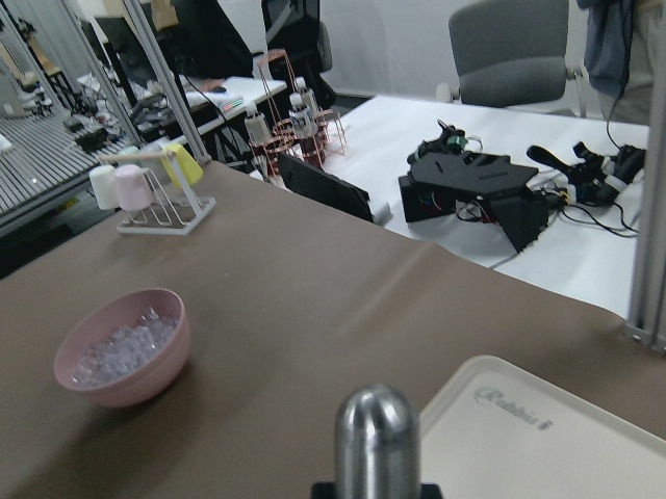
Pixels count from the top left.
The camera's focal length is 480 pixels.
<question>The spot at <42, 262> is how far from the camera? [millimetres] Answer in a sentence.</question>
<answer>In this image, the depth of the spot at <42, 262> is roughly 1185 millimetres.</answer>
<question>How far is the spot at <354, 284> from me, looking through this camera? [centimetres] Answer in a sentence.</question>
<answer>The distance between the lens and the spot at <354, 284> is 80.4 centimetres.</answer>
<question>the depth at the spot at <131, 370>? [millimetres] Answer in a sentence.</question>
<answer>In camera coordinates, the spot at <131, 370> has a depth of 696 millimetres.</answer>
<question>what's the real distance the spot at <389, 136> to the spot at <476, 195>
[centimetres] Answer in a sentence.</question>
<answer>Measured point to point, the spot at <389, 136> and the spot at <476, 195> are 61.5 centimetres apart.</answer>
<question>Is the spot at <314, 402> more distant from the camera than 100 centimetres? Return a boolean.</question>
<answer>false</answer>
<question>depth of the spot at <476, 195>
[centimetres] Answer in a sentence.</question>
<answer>The spot at <476, 195> lies at roughly 89.7 centimetres from the camera.</answer>
